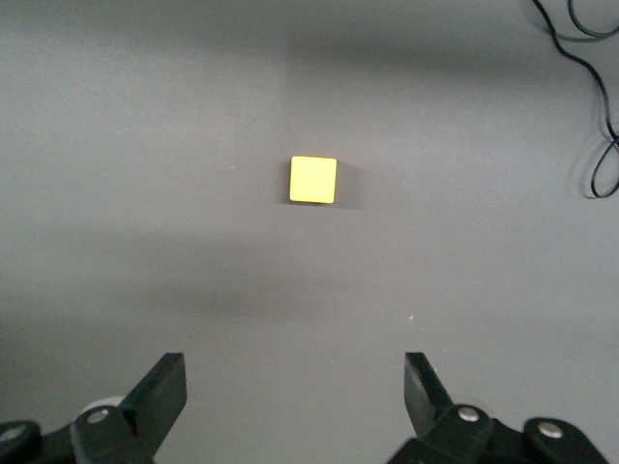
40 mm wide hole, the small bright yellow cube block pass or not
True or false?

False.

